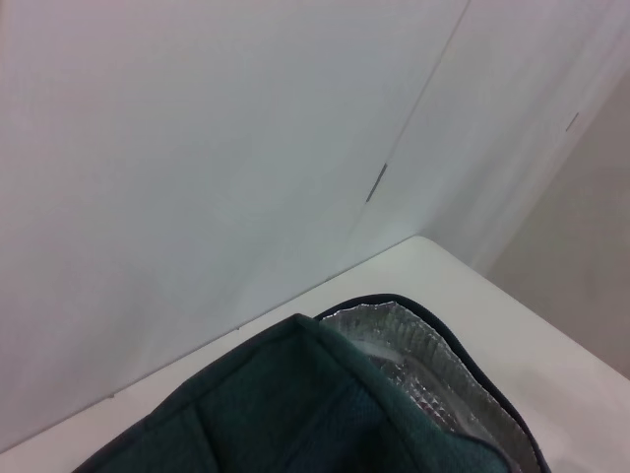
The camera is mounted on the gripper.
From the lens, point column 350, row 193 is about 54 cm away.
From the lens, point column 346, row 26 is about 36 cm away.
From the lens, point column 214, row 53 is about 29 cm away.
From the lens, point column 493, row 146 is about 83 cm away.
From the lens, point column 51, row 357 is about 35 cm away.
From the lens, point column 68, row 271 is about 31 cm away.
